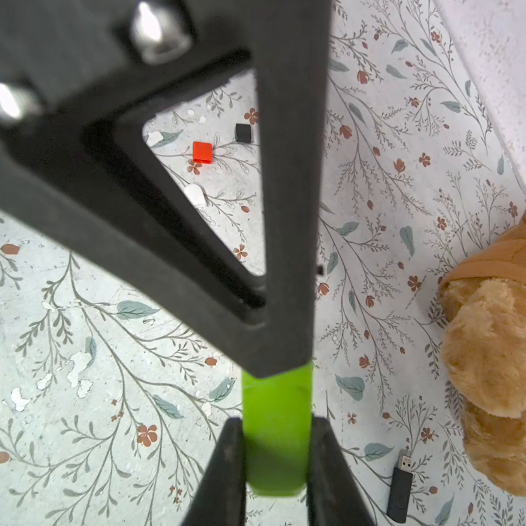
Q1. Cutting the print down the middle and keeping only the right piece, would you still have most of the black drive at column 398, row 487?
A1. Yes

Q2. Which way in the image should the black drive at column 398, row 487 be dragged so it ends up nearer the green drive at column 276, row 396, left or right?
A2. Left

